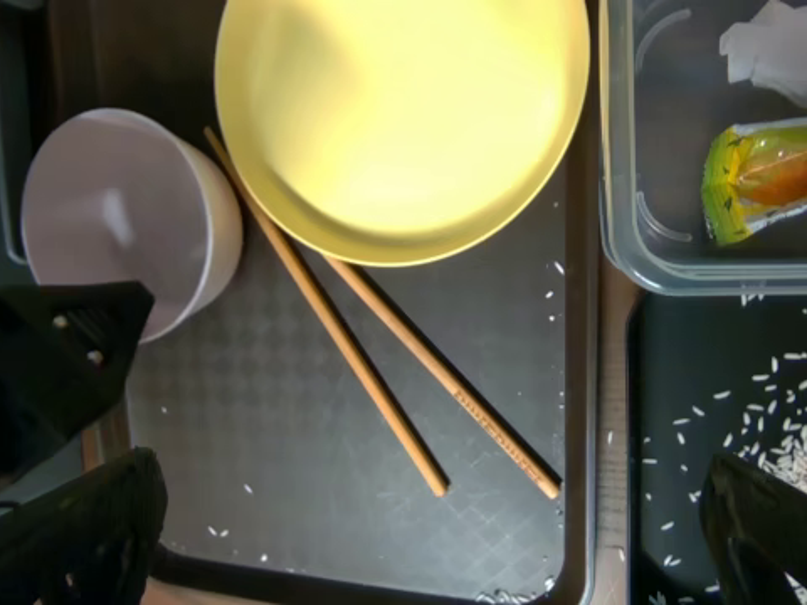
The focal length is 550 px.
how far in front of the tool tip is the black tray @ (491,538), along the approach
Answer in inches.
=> 5.6 in
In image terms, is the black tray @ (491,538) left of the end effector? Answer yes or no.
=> No
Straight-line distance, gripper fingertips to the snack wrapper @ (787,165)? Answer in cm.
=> 21.1 cm
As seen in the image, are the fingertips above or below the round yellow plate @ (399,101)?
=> Below
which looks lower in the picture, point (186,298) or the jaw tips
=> The jaw tips
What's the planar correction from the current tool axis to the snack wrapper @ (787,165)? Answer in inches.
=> Right 5.7 in, then up 1.2 in
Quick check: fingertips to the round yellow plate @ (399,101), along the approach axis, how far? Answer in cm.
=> 22.1 cm
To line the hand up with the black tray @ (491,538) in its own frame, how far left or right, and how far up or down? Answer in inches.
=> Right 1.4 in, then down 6.6 in
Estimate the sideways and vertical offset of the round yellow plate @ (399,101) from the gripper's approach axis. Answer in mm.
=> Left 15 mm, then up 48 mm
